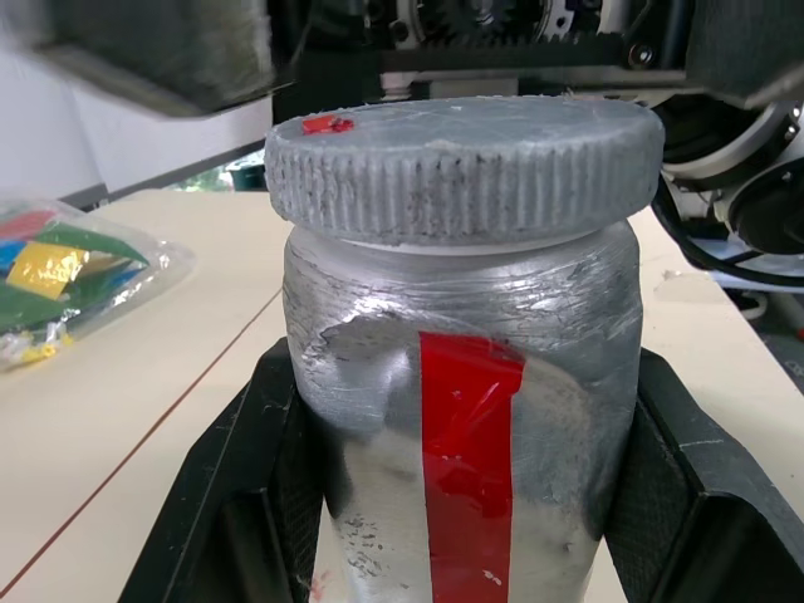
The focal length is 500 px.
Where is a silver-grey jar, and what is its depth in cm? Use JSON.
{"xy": [378, 415], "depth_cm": 6.2}
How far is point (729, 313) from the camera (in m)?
0.36
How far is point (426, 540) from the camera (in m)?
0.07
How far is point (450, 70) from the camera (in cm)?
9.3
